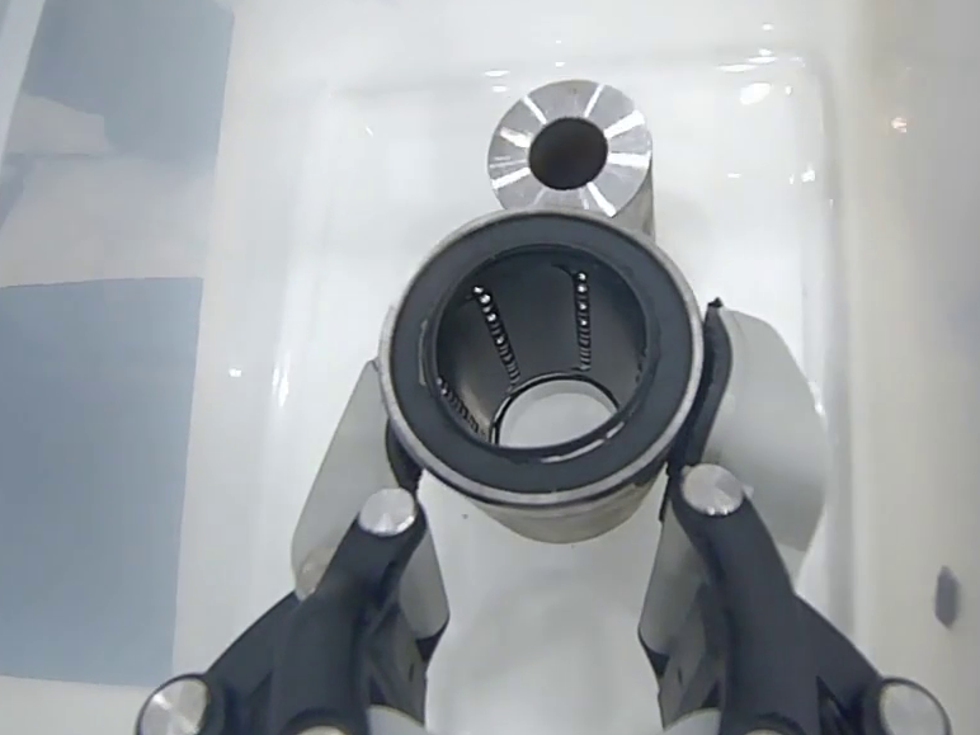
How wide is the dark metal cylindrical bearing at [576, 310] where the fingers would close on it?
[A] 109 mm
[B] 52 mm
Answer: [B]
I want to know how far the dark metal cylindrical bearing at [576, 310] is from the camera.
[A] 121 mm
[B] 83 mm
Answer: [A]
